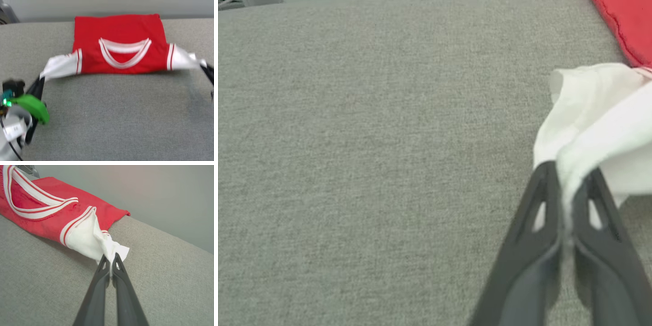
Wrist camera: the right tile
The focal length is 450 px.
[INFO] more distant: the spot at 264,131 or the spot at 342,303: the spot at 264,131
[INFO] the spot at 286,260 depth estimate: 203 millimetres
[INFO] farthest of the spot at 349,261 and the spot at 366,34: the spot at 366,34
[INFO] the spot at 278,95 distance from viewpoint: 275 millimetres
